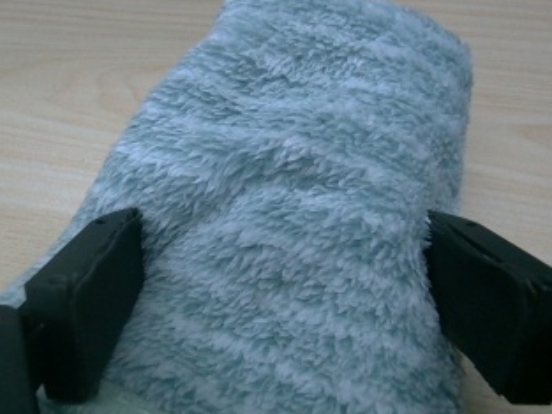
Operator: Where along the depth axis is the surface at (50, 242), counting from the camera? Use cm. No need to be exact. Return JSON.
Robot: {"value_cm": 12}
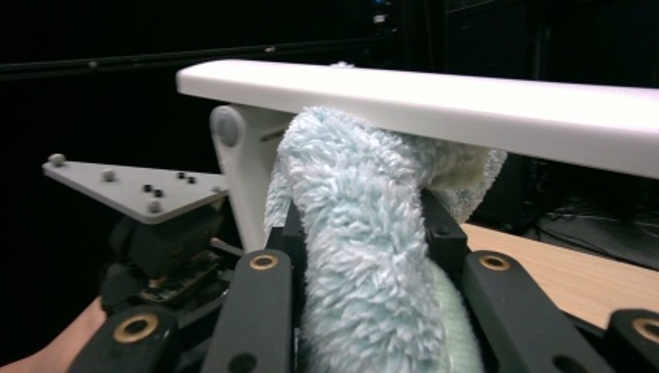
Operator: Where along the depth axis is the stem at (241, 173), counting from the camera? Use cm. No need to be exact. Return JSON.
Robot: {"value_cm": 13}
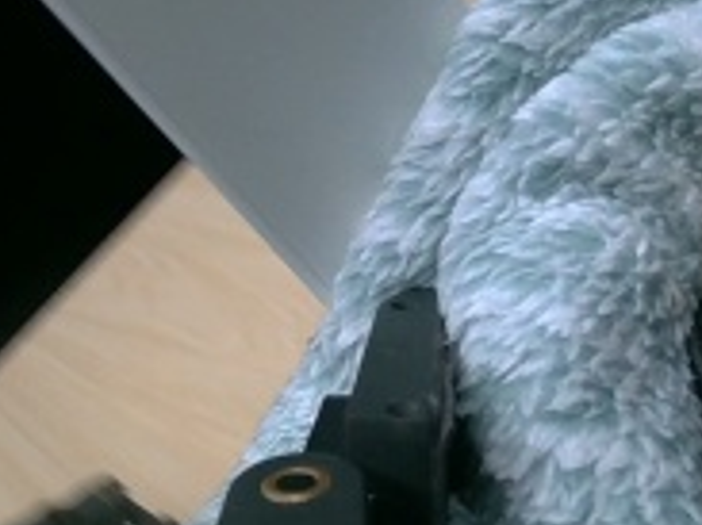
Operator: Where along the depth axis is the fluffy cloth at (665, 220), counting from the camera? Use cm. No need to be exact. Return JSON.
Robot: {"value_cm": 8}
